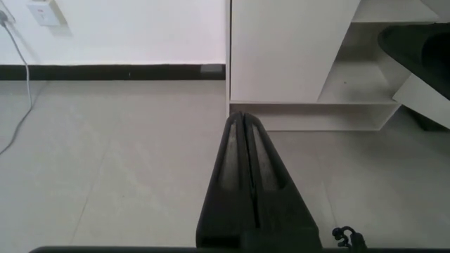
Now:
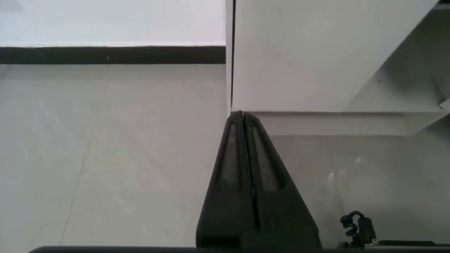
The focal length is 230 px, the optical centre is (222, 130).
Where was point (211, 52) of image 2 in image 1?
[214, 69]
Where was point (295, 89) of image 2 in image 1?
[278, 81]
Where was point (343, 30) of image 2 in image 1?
[304, 31]
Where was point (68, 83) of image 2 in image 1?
[95, 93]
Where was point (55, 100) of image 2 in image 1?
[84, 106]
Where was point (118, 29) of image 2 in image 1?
[141, 50]
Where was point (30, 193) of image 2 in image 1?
[59, 175]
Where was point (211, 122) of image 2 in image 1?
[213, 121]
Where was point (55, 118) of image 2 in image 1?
[83, 119]
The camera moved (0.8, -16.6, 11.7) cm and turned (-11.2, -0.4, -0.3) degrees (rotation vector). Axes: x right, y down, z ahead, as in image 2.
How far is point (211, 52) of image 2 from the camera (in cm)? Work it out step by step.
Match in image 1: (214, 69)
Lens distortion: small
With the camera's turn undone = (214, 69) rotated by (11.2, 0.4, 0.3) degrees = (216, 18)
Shift in y = 18 - 52 = -34 px
Pixels from centre = 18 - 130 = -112 px
Depth = (focal length · move down - pixels from centre · move ahead) / shift = (230 · (-16.6) - (-112) · 11.7) / (-34) = (-3818 - (-1310.4)) / (-34) = -2507.6 / (-34) = 73.8 cm
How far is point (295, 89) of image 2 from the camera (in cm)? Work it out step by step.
Match in image 1: (278, 81)
Lens distortion: small
With the camera's turn undone = (278, 81) rotated by (11.2, 0.4, 0.3) degrees = (284, 31)
Shift in y = 31 - 89 = -58 px
Pixels from centre = 31 - 130 = -99 px
Depth = (focal length · move down - pixels from centre · move ahead) / shift = (230 · (-16.6) - (-99) · 11.7) / (-58) = (-3818 - (-1158.3)) / (-58) = -2659.7 / (-58) = 45.9 cm
